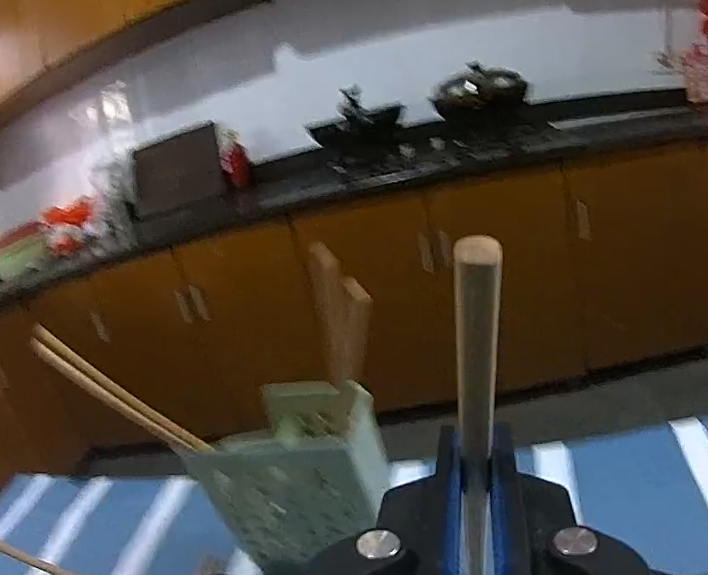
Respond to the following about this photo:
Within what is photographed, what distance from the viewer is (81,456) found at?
186.2 centimetres

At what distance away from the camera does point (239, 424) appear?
175.4 centimetres

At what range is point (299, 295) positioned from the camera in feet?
5.091

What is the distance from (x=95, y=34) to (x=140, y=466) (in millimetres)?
1567

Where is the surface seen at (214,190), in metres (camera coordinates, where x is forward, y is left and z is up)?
(2.026, 0.567, 0.382)

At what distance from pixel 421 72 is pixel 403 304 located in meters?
0.896

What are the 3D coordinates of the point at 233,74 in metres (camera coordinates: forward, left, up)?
(1.930, 0.510, 0.827)

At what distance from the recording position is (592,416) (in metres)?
1.401

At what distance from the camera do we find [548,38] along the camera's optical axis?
1.694 metres

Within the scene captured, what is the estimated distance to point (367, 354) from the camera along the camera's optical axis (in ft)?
5.213

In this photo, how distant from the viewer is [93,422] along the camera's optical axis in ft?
6.131

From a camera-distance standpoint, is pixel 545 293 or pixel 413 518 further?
pixel 545 293

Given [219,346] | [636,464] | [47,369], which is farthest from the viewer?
[47,369]

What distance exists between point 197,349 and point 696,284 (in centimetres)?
159.5

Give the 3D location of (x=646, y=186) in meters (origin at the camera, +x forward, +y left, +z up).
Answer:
(1.284, -0.800, 0.296)

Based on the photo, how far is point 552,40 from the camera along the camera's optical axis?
1693mm

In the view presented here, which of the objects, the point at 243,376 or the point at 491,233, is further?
the point at 243,376

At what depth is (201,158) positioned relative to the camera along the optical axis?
1999 millimetres

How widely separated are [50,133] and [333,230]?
65.95 inches

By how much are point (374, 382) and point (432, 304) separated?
31.8 centimetres

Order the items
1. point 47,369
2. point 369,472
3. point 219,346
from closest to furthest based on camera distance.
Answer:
1. point 369,472
2. point 219,346
3. point 47,369

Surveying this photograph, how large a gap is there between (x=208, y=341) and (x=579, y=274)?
116.2 centimetres

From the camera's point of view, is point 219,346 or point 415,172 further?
point 219,346
